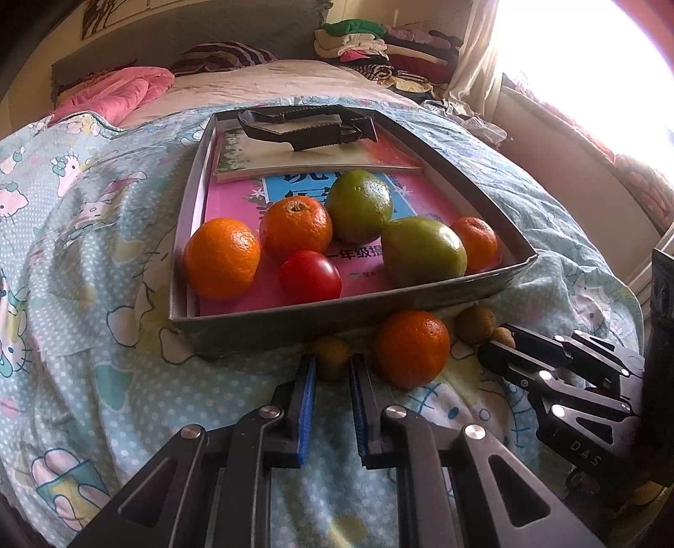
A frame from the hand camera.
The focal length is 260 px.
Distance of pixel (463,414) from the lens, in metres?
0.117 metres.
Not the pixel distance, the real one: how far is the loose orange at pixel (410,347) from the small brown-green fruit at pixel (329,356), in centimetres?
3.7 centimetres.
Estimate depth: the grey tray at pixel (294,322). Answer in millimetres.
106 millimetres.
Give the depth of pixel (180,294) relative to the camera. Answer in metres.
0.101 metres.
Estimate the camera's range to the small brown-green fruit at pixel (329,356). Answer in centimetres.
11.7 centimetres.
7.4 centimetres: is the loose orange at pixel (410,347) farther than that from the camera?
Yep.
